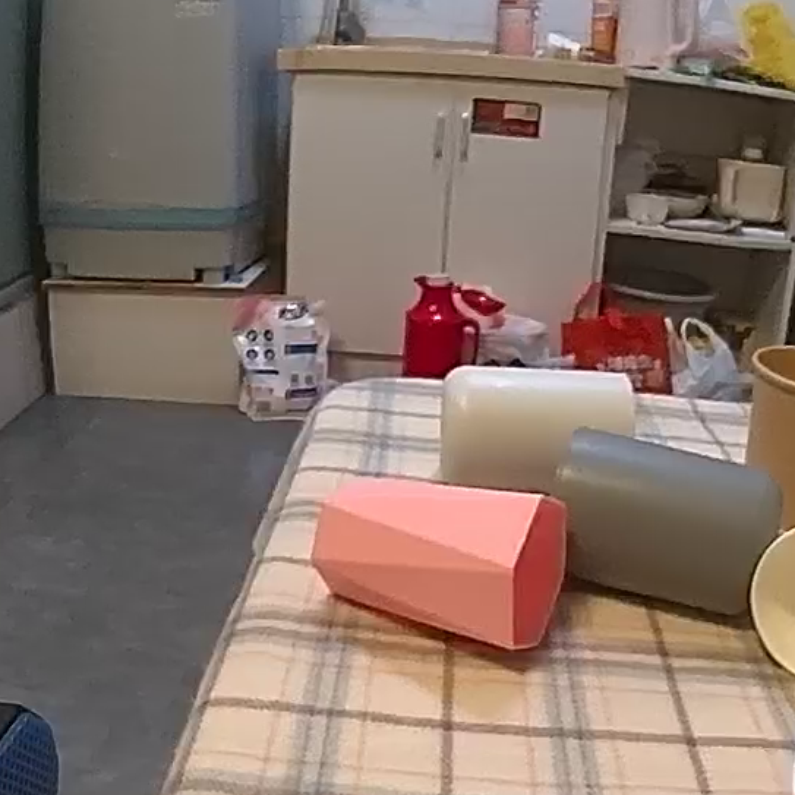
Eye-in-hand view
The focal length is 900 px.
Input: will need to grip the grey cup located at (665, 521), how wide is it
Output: Approximately 0.067m
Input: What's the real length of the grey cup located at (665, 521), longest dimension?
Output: Approximately 0.096m
